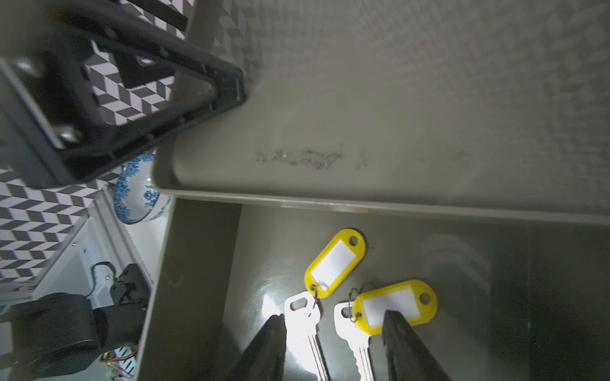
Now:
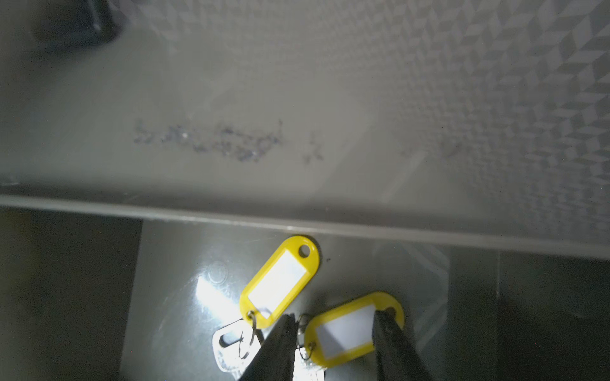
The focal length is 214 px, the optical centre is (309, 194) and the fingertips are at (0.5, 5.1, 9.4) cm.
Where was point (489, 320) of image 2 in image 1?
[519, 311]
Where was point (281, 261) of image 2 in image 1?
[336, 248]
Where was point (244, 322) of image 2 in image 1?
[308, 293]
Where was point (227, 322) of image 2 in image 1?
[295, 292]
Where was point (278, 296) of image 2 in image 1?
[333, 274]
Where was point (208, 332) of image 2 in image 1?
[281, 299]
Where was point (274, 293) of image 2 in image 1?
[330, 272]
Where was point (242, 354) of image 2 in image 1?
[307, 314]
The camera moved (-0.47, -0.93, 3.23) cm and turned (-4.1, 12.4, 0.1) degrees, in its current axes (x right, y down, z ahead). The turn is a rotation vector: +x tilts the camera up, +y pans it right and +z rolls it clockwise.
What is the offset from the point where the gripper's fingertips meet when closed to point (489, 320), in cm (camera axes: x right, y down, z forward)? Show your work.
In image 1: (519, 311)
Lens distortion: small
With the camera's turn undone = (519, 311) rotated by (4.1, -12.4, -0.1) degrees = (439, 275)
Parallax in x = 439 - 489 = -50 px
Pixels from centre = 439 - 309 = 130 px
Depth = (focal length · move right - pixels from centre · move ahead) / parallax = (214 · (-0.47) - 130 · 3.23) / (-50) = (-100.58 - 419.9) / (-50) = -520.48 / (-50) = 10.4 cm
Right of the camera ≈ 8.8 cm
Down from the camera ≈ 5.8 cm
From the fingertips = (right, down, depth) - fingertips = (8.8, 5.8, 10.4) - (0.5, 5.1, 9.4) = (8.3, 0.7, 1.0) cm
Would the fingertips close on that exact spot? no
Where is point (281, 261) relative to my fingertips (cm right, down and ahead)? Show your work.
In image 1: (336, 248)
Lens distortion: small
With the camera's turn undone = (336, 248) rotated by (4.1, -12.4, -0.1) degrees = (289, 232)
Parallax in y = 232 - 261 = -29 px
Pixels from centre = 232 - 194 = 38 px
Depth = (focal length · move down - pixels from centre · move ahead) / parallax = (214 · (-0.93) - 38 · 3.23) / (-29) = (-199.02 - 122.74) / (-29) = -321.76 / (-29) = 11.1 cm
Right of the camera ≈ -1.5 cm
Down from the camera ≈ 3.3 cm
From the fingertips = (right, down, depth) - fingertips = (-1.5, 3.3, 11.1) - (0.5, 5.1, 9.4) = (-2.0, -1.8, 1.7) cm
Would the fingertips close on that exact spot? no
